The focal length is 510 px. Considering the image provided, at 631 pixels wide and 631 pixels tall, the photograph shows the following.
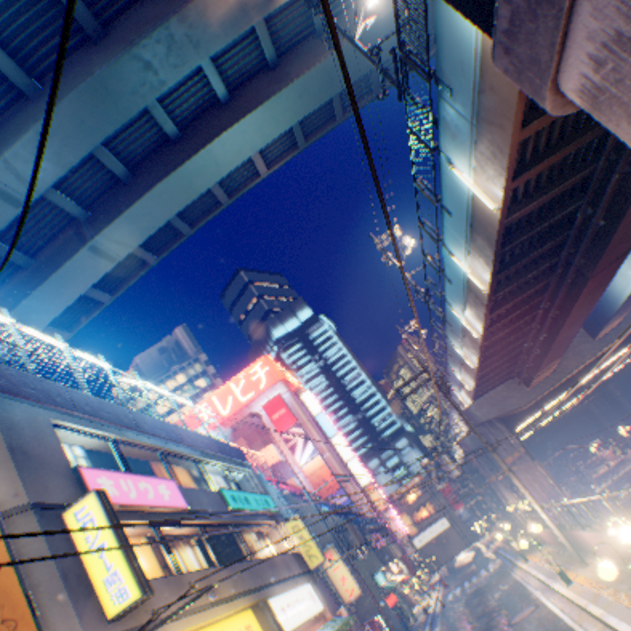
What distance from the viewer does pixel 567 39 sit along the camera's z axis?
23.8ft

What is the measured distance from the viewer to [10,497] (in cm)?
1008

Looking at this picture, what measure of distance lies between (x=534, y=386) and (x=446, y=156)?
23583mm

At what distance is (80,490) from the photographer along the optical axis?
11.8 meters

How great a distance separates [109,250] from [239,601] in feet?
58.8

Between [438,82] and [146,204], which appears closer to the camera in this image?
[438,82]

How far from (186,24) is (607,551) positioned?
77.3 feet

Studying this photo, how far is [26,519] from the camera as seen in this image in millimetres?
9891

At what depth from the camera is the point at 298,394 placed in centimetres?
6448

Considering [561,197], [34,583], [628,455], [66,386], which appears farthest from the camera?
[628,455]

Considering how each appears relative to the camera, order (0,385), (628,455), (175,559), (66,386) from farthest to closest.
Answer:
(628,455) → (66,386) → (175,559) → (0,385)

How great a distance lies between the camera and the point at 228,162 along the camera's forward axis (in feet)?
85.6

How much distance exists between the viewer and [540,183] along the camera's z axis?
1437 cm

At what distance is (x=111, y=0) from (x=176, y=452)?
16.3 meters

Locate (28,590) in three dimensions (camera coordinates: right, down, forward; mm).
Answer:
(-5148, 4965, 8885)

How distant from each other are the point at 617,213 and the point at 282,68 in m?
16.8

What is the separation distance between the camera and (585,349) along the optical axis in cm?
3337

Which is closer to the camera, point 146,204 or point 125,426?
point 125,426

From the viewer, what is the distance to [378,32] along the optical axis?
83.9 feet

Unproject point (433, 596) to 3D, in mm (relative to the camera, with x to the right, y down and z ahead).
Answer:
(9826, 23508, 39784)

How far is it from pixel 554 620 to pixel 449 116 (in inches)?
580

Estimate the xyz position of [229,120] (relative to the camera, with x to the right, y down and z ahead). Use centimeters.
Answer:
(-386, -871, 2497)

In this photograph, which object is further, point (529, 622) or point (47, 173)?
point (47, 173)
